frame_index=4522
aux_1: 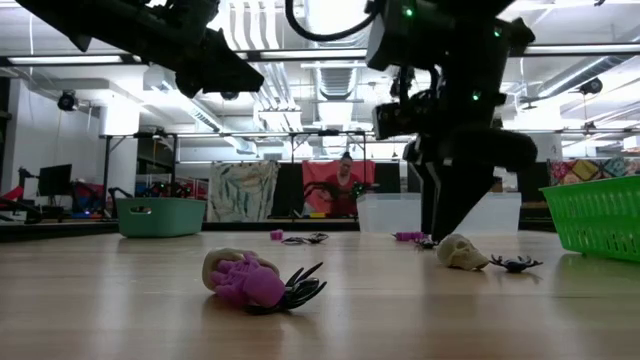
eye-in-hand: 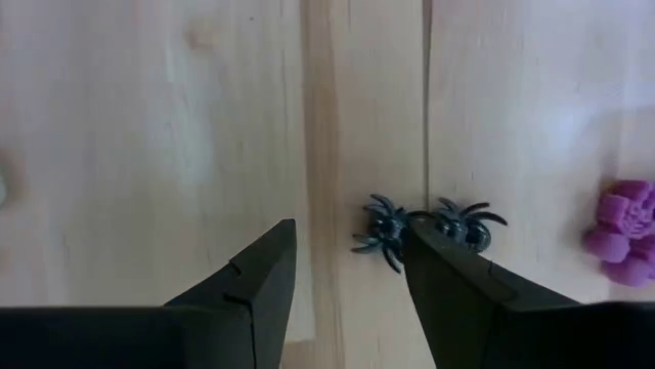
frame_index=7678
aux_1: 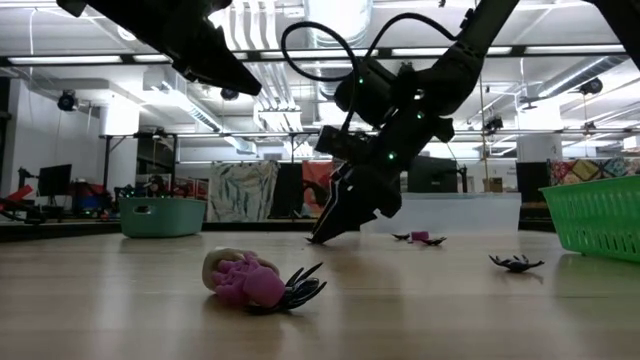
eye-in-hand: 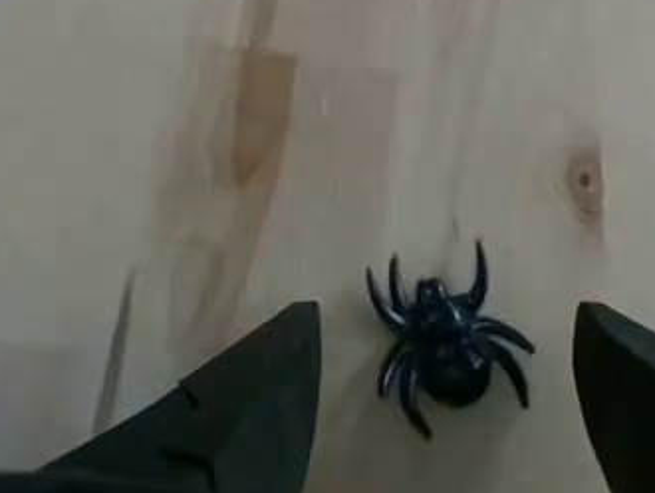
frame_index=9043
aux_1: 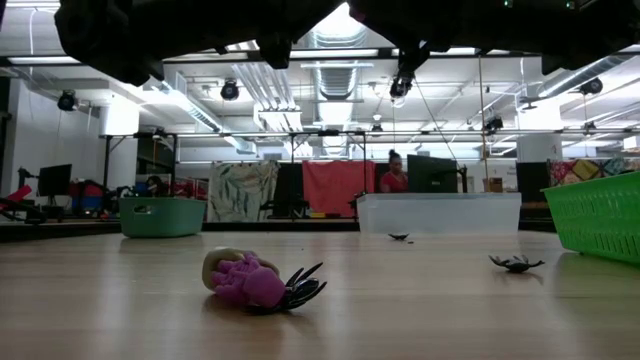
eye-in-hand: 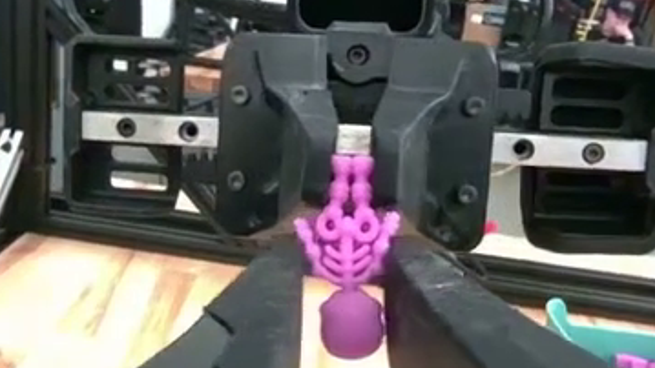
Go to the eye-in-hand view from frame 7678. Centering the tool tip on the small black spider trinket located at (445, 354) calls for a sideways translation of 0.2 centimetres to the left.
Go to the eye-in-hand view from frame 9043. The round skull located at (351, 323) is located 1.1 centimetres from the end effector's fingertips.
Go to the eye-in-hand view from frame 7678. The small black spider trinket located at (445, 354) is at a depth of 11.1 centimetres.
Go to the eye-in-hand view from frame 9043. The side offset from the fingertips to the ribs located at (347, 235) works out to 0.1 centimetres to the left.
